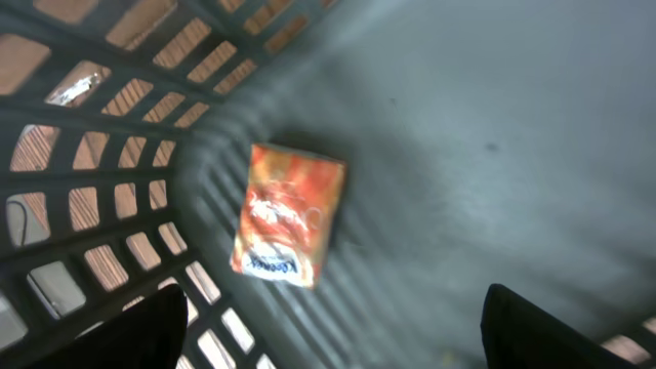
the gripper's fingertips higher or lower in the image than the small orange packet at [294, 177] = Lower.
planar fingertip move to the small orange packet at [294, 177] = 1.8 cm left / 0.0 cm up.
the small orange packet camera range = 17.2 cm.
